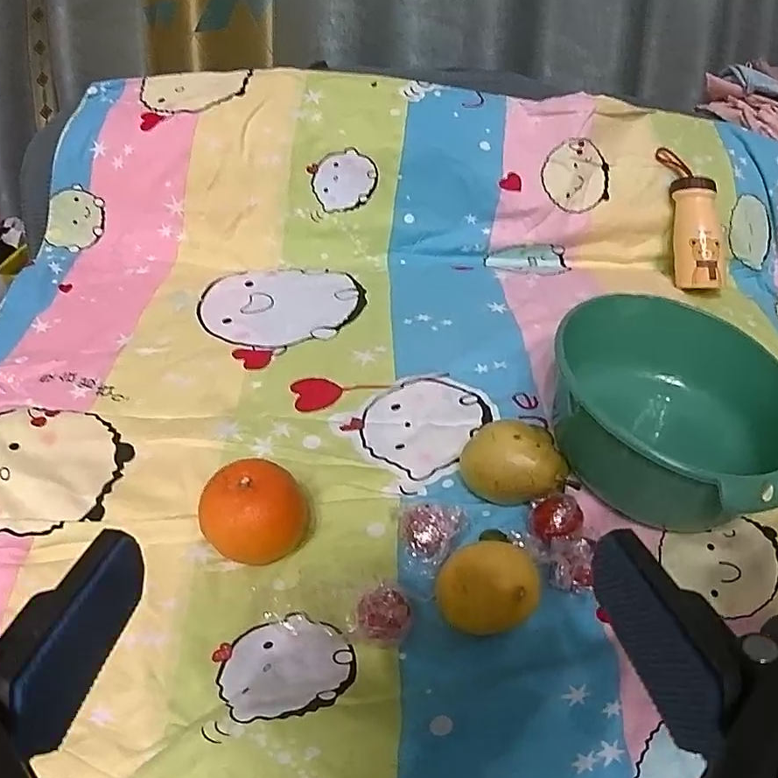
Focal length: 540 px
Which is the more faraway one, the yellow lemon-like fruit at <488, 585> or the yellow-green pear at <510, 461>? The yellow-green pear
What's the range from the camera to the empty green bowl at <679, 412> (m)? Around 0.405 metres
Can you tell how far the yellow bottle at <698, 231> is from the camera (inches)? Around 21.4 inches
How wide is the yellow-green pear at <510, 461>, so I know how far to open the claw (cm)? Around 6.5 centimetres
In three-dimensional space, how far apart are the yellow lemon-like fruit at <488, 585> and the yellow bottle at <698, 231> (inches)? Around 20.8 inches
